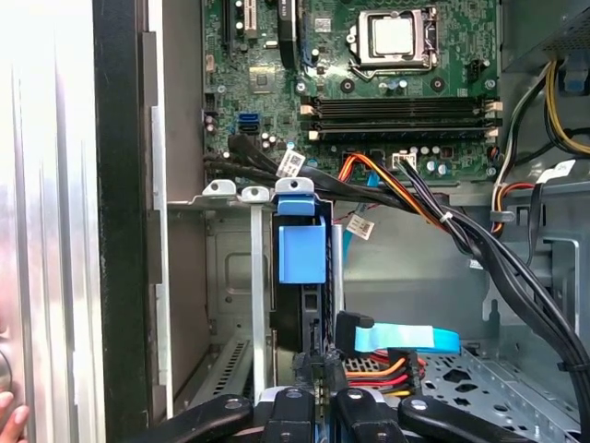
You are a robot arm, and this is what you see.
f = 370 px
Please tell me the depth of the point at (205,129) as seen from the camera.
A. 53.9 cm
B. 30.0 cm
B. 30.0 cm
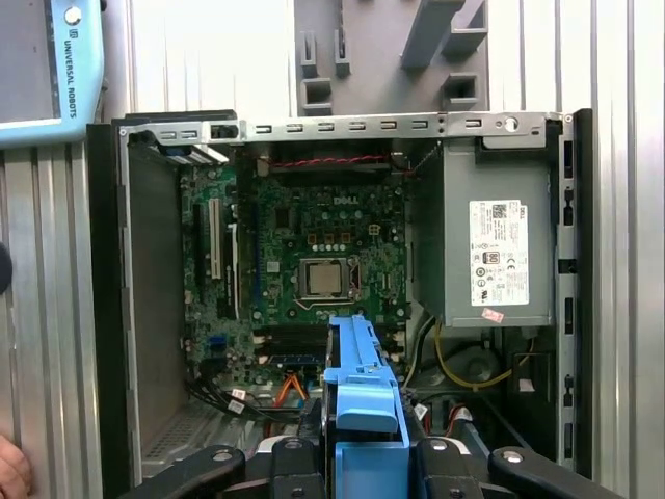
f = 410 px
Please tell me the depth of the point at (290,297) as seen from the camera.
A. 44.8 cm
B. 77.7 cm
A. 44.8 cm
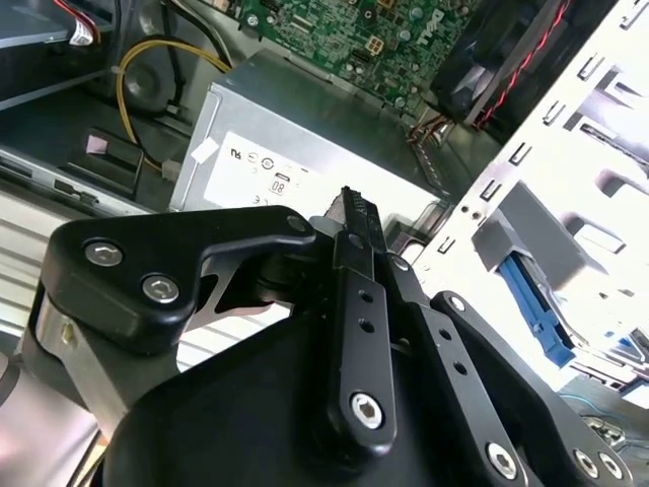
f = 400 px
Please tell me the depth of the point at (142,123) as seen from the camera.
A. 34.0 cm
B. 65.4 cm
A. 34.0 cm
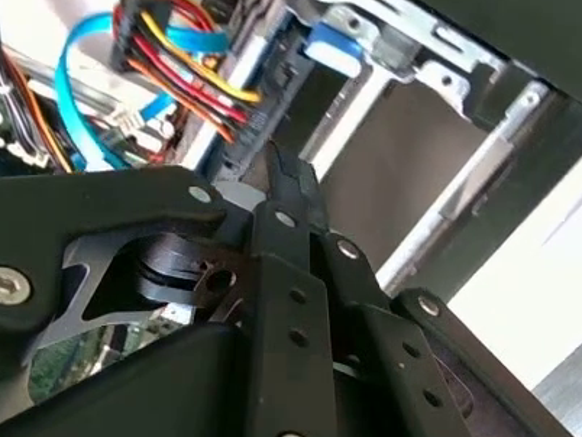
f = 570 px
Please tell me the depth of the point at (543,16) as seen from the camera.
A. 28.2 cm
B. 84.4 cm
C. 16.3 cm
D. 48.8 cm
C. 16.3 cm
